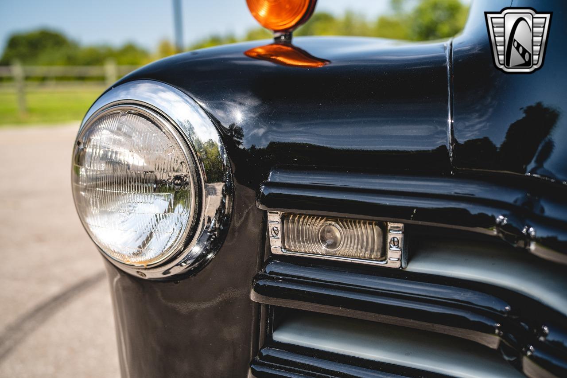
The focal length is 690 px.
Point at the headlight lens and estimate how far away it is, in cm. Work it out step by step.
Position in the image: (133, 185)
Edges: (117, 106), (152, 263)
Span in pixels = √((152 - 117)² + (263 - 106)²) = 161 px
Real span ≈ 17.4 cm
Depth = focal length · real span / span in pixels = 690 · 17.4 / 161 = 74.6 cm
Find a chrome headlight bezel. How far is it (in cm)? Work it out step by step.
Position in the image: (202, 170)
Edges: (151, 82), (206, 262)
Span in pixels = √((206 - 151)² + (262 - 82)²) = 188 px
Real span ≈ 20.2 cm
Depth = focal length · real span / span in pixels = 690 · 20.2 / 188 = 74.1 cm
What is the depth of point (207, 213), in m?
0.731
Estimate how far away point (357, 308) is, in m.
0.688
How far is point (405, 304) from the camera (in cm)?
67.2
